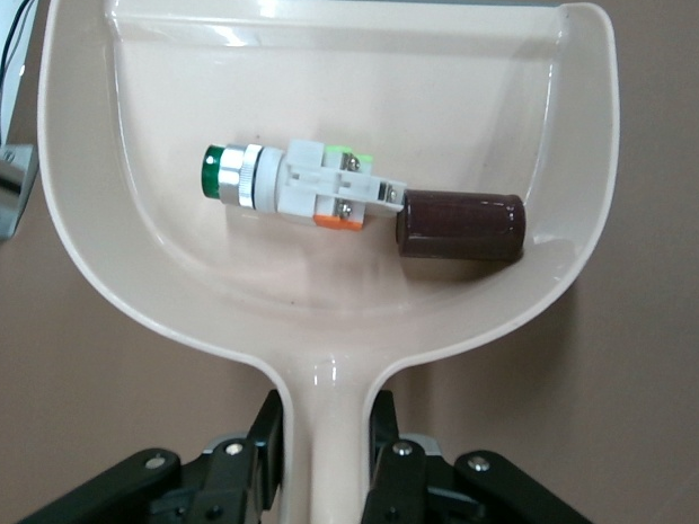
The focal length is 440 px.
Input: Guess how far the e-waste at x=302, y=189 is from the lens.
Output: About 19.8 centimeters
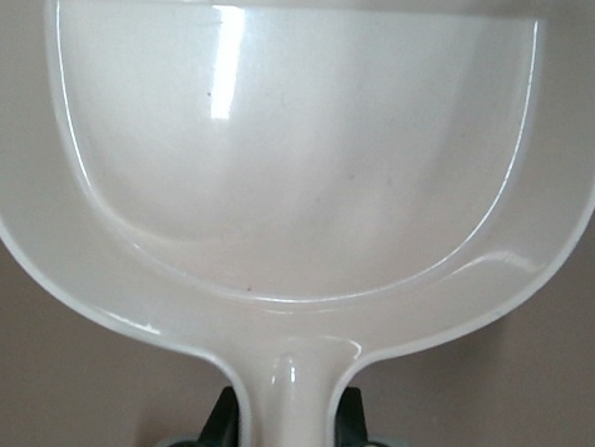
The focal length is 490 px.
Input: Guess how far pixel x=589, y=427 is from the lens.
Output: About 30.7 centimeters
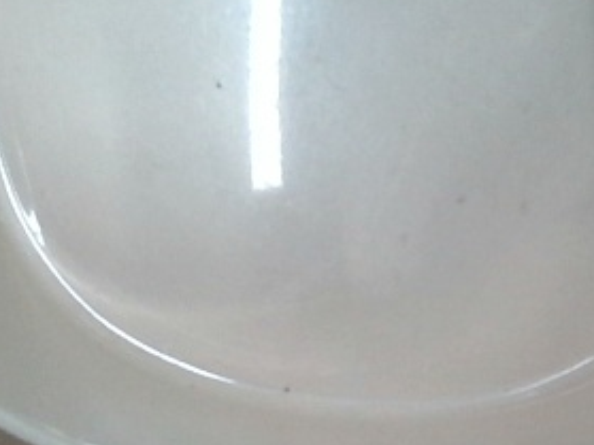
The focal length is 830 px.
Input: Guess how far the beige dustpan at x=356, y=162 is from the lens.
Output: About 21.3 centimeters
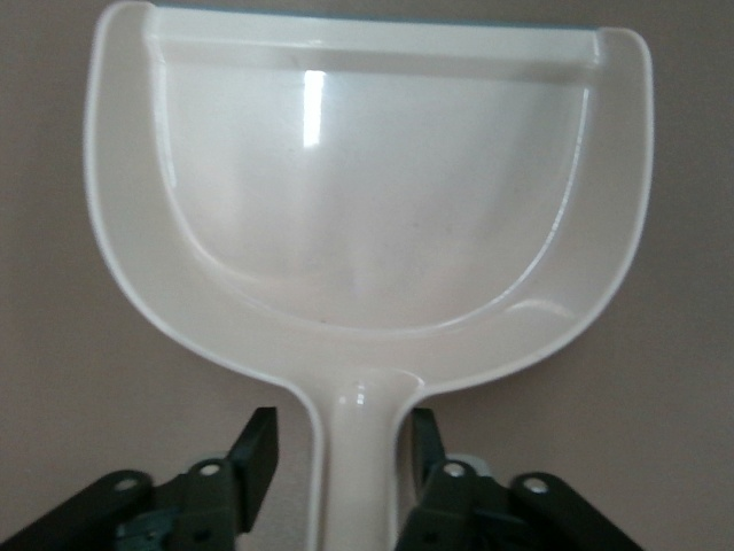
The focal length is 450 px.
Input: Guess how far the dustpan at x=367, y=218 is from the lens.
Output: About 21.5 centimeters
